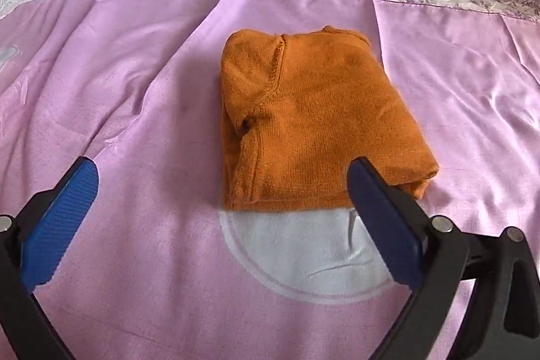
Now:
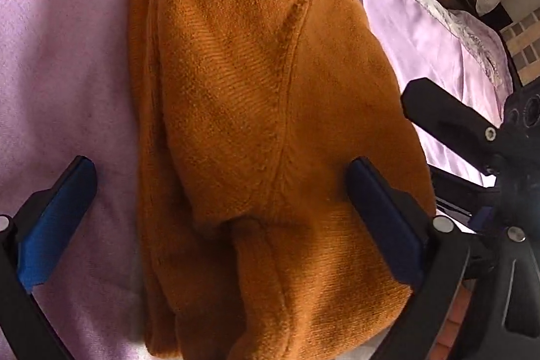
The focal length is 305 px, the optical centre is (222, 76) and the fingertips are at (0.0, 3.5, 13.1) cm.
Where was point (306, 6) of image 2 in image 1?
[282, 47]
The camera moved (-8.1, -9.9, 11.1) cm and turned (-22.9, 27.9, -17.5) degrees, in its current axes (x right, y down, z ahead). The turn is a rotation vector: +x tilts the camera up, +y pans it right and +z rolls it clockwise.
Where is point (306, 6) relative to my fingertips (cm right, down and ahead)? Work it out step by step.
Match in image 1: (282, 47)
Lens distortion: small
With the camera's turn undone = (282, 47) rotated by (22.9, -27.9, 17.5) degrees = (157, -92)
Shift in x = 157 − 306 = -149 px
Pixels from centre = 157 − 222 = -65 px
Depth = (focal length × move right − pixels from centre × move ahead) / shift = (305 × (-8.1) − (-65) × 11.1) / (-149) = (-2470.5 − (-721.5)) / (-149) = -1749 / (-149) = 11.7 cm
Right of the camera ≈ 3.4 cm
Down from the camera ≈ -2.8 cm
Offset = (right, down, depth) − fingertips = (3.4, -2.8, 11.7) − (0.0, 3.5, 13.1) = (3.4, -6.3, -1.4) cm
If I closed now, would that point be between the fingertips? no
